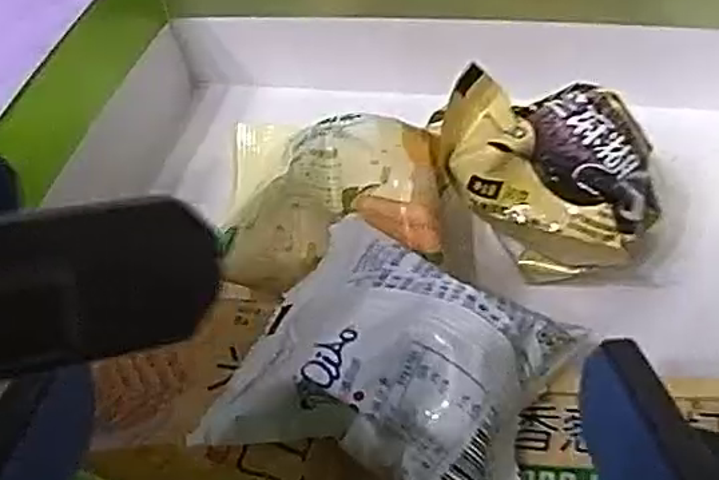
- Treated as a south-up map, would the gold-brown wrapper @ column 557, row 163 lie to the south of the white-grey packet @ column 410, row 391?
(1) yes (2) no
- (1)
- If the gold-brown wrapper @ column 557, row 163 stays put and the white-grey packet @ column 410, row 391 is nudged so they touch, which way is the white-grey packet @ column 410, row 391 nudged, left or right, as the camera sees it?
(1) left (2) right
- (2)
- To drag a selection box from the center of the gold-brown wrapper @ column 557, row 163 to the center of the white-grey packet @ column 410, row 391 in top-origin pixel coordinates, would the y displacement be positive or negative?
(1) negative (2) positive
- (2)
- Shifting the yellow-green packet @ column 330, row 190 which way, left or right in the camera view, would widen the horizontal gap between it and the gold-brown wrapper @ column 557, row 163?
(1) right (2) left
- (2)
